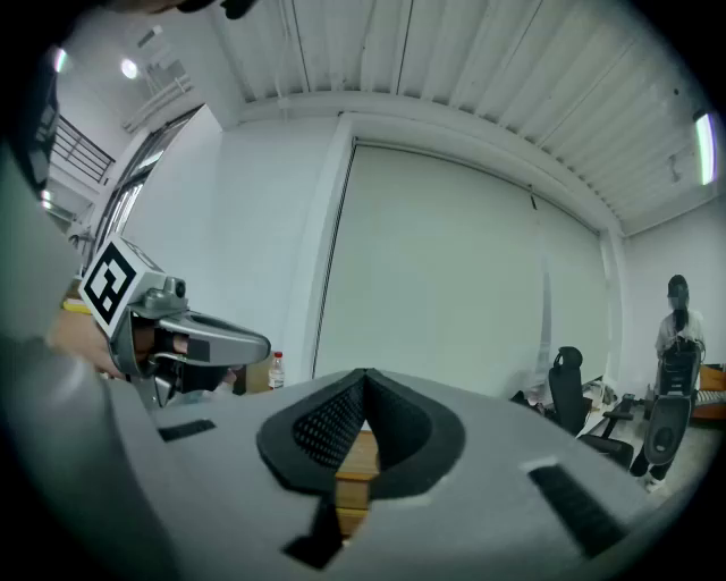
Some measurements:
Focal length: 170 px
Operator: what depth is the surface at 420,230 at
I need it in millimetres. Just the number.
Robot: 1068
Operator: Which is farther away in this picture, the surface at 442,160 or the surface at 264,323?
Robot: surface at 442,160
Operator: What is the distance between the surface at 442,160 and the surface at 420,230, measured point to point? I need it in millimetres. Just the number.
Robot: 782
